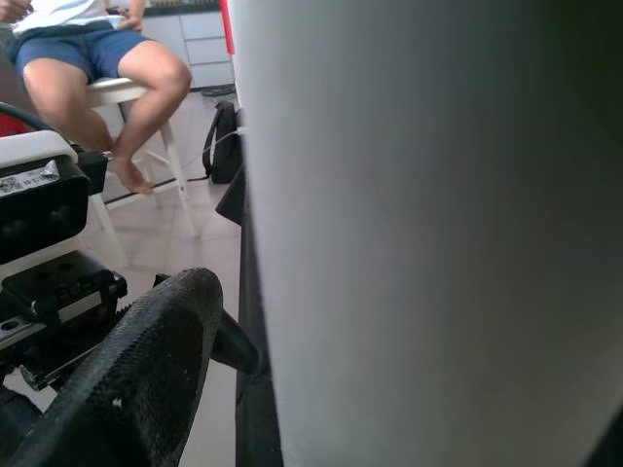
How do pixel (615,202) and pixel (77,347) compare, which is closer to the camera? Pixel (615,202)
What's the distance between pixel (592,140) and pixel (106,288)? 198 mm
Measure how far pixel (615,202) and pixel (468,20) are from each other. 54 mm
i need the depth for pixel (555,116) 88 mm
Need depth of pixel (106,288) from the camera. 190 mm
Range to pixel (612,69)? 82 mm
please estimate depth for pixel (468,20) 92 mm
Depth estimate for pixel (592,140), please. 87 mm
